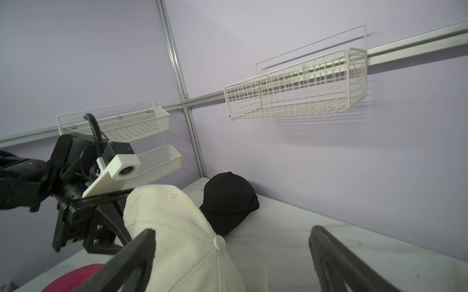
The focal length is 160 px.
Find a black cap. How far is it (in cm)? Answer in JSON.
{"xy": [229, 197], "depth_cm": 52.4}
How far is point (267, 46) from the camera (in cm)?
46.9
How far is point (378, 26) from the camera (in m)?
0.31
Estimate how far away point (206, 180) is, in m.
0.88
